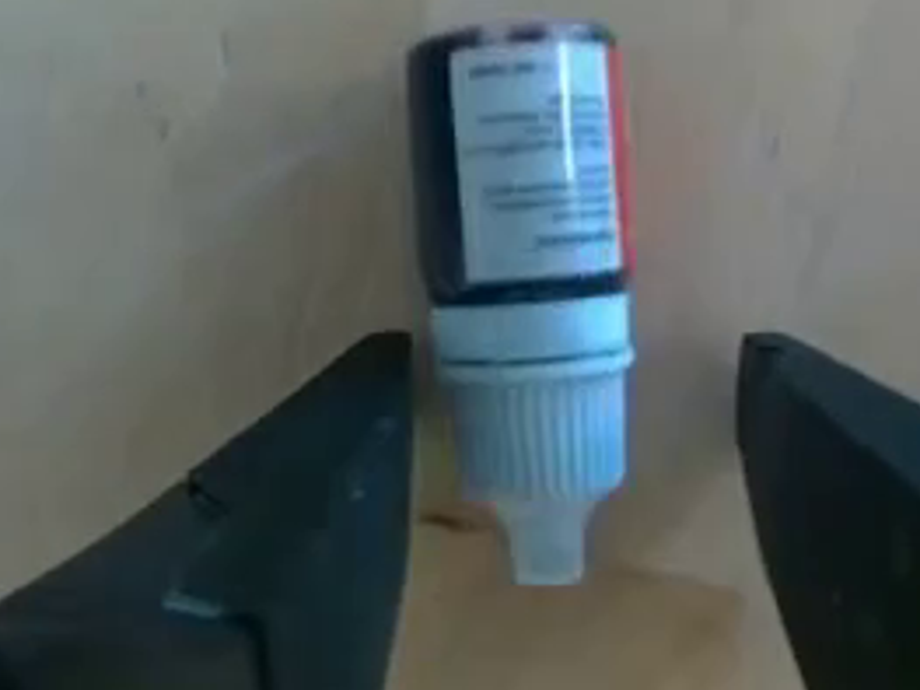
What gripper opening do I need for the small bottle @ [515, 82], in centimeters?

roughly 1.6 cm

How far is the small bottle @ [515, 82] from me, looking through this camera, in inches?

roughly 3.7 in

